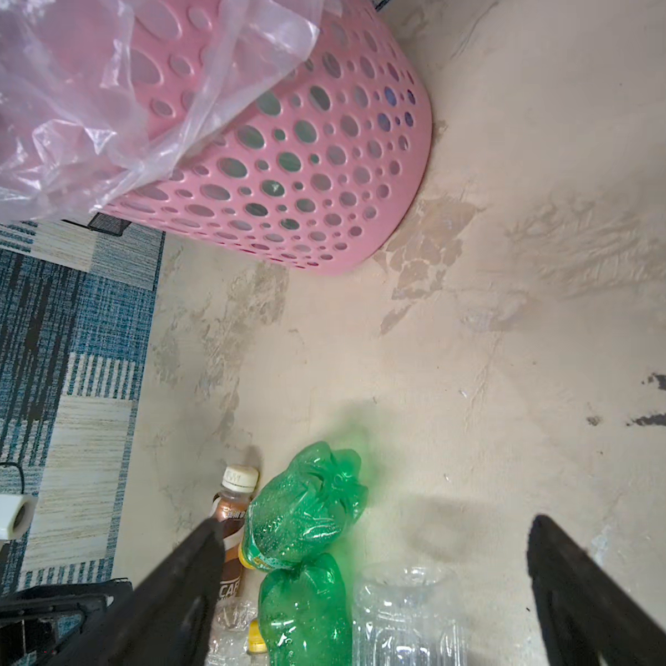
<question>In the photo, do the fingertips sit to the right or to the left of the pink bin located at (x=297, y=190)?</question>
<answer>right</answer>
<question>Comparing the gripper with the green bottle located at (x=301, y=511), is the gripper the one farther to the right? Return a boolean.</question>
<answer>true</answer>
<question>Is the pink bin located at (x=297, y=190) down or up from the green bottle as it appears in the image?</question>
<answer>up</answer>
